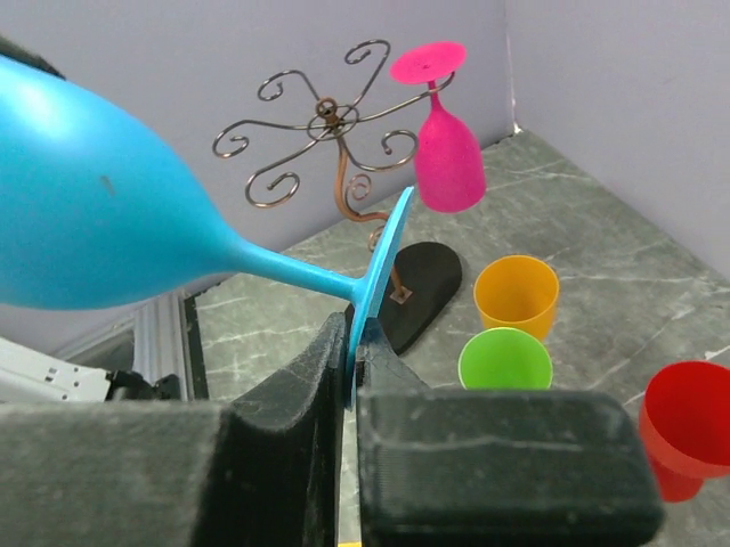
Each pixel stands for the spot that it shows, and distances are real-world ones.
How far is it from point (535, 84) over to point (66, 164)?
78.2 centimeters
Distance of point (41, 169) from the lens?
12.7 centimeters
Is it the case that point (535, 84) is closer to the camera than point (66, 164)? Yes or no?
no
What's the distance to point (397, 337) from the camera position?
63.1 centimeters
